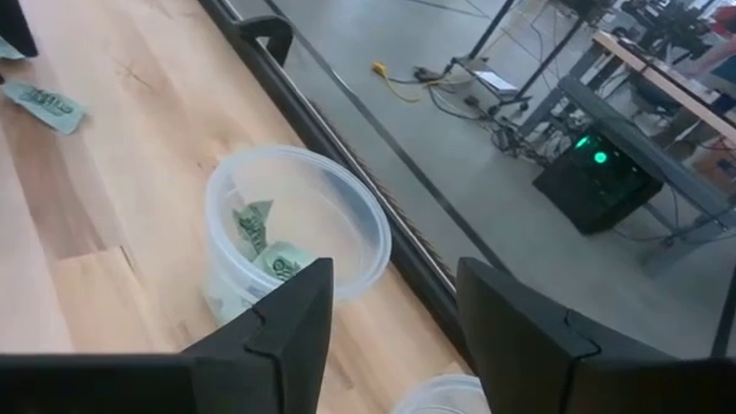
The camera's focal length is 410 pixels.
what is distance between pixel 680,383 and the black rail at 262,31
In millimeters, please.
Somewhere around 498 millimeters.
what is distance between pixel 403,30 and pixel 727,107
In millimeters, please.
Somewhere around 2207 millimeters.
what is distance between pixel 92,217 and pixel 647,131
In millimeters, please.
Somewhere around 2927 millimeters.
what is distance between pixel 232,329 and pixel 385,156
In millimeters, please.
Somewhere around 2013 millimeters.
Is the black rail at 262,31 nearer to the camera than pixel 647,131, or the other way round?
The black rail at 262,31 is closer.
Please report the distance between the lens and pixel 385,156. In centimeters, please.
I'd say 205.8 centimeters.
